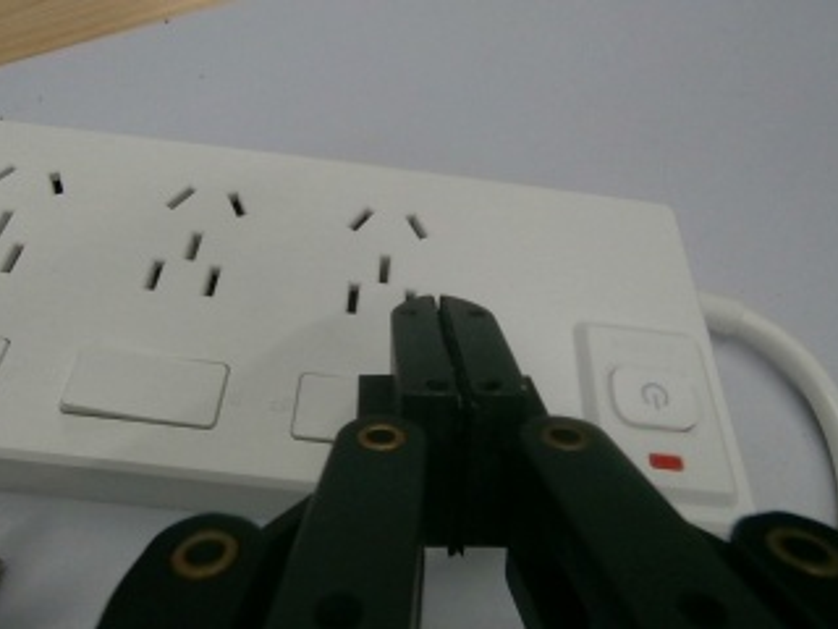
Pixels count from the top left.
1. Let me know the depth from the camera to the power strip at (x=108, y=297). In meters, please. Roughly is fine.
0.12 meters or so.
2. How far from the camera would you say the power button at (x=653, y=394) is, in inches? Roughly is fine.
About 5 inches from the camera.
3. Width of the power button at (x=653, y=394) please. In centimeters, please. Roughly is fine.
2 centimeters, roughly.
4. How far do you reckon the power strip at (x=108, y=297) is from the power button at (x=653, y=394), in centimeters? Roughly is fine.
My estimate is 12 centimeters.
